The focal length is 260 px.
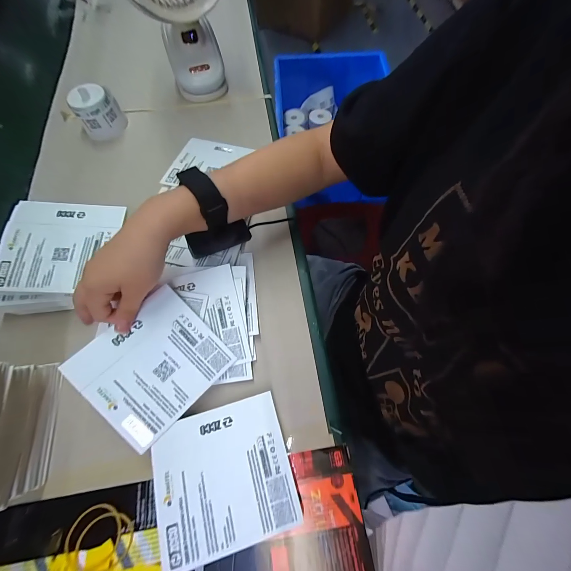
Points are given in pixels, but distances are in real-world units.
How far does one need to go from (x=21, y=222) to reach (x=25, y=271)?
0.06 m

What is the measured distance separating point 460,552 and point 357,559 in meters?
0.16

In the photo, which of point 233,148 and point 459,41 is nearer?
point 459,41

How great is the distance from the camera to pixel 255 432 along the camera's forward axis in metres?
0.26

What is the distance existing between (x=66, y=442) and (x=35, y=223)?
24.3 centimetres

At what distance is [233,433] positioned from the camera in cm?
25.3

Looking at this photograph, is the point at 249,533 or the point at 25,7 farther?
the point at 25,7

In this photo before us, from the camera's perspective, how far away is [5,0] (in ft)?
2.54

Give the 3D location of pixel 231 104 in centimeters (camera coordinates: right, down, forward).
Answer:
(-9.3, -31.6, 46.0)

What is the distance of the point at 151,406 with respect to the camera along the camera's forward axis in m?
0.25

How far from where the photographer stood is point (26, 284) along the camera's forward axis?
0.28m

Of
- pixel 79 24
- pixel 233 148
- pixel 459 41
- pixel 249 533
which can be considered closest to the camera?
pixel 459 41

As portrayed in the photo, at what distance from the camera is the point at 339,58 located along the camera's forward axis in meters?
0.72

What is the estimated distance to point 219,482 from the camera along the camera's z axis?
0.24 meters

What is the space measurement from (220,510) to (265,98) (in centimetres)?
57.8

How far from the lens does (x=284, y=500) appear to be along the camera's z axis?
0.768 ft

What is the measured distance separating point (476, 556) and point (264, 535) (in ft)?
0.58

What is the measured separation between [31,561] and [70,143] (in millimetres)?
556

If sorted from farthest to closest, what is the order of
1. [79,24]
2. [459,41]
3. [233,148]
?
[79,24] → [233,148] → [459,41]

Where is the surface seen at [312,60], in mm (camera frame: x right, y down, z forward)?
(75, -625, 734)

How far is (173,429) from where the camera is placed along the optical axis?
253mm

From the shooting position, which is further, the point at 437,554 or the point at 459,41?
the point at 459,41

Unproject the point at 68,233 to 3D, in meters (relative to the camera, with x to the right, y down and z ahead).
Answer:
(-0.250, -0.060, 0.304)
